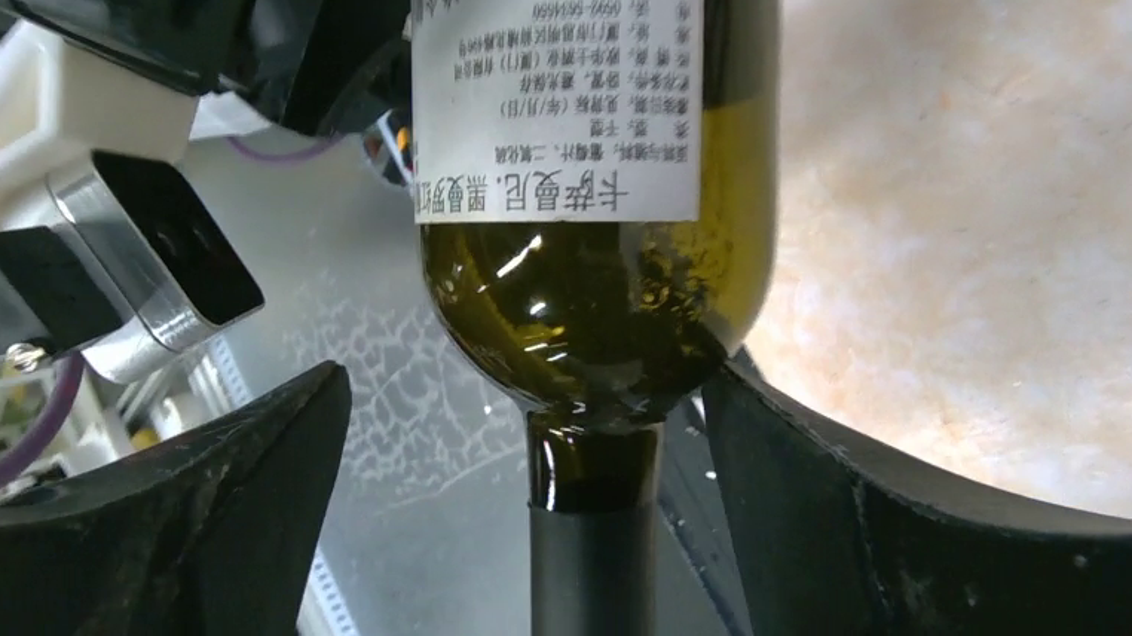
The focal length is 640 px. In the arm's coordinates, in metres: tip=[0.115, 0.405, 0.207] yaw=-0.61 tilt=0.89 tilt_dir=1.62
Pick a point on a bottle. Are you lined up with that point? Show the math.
Bottle: pixel (597, 27)
Spot straight below the gripper: (784, 260)
Gap right in the picture ≈ 0.030 m, after correcting for the viewing angle (in raw pixels, the point is left of the landing spot)
Gap up in the picture ≈ 0.069 m
Picture right, in the arm's axes = (cos(yaw), sin(yaw)) = (cos(-0.61), sin(-0.61)) = (0.820, -0.573)
Picture up, in the arm's axes = (-sin(yaw), cos(yaw)) = (0.573, 0.820)
Move = gap right * picture right + gap up * picture up = 0.030 * (0.820, -0.573) + 0.069 * (0.573, 0.820) = (0.064, 0.039) m
Target = tip + move = (0.115, 0.405) + (0.064, 0.039) = (0.179, 0.444) m
Length of the move = sqrt(0.064^2 + 0.039^2) = 0.075 m
Lined up (within 0.02 m)? 0.075 >= 0.02, so no
